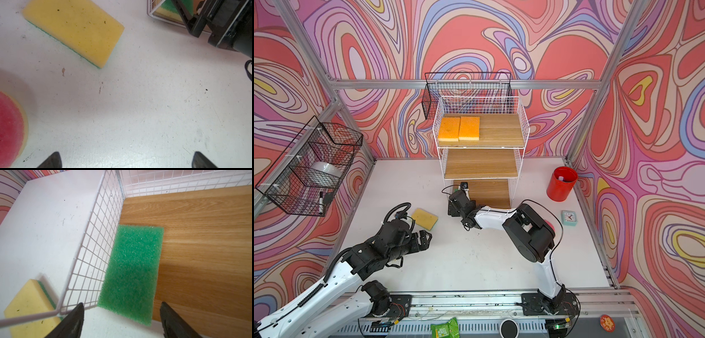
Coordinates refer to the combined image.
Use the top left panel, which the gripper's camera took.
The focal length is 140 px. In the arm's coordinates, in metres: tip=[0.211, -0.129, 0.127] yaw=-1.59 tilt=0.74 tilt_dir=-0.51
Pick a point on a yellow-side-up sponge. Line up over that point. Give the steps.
Yellow-side-up sponge: at (73, 19)
Going straight down, the gripper lands at: (94, 132)
Error right in the picture ≈ -0.035 m
Error up in the picture ≈ 0.140 m
Picture right, in the arm's axes = (cos(yaw), sin(yaw)) = (cos(-1.59), sin(-1.59)) = (-0.019, -1.000)
Picture up, in the arm's axes = (-sin(yaw), cos(yaw)) = (1.000, -0.019)
Move = error right × picture right + error up × picture up = -0.035 × (-0.019, -1.000) + 0.140 × (1.000, -0.019) = (0.141, 0.032) m
Target = tip + move = (0.211, -0.129) + (0.141, 0.032) = (0.352, -0.097) m
Length of the move = √(0.141² + 0.032²) = 0.145 m
Lined up to begin with (within 0.02 m)? 0.145 ≥ 0.02, so no
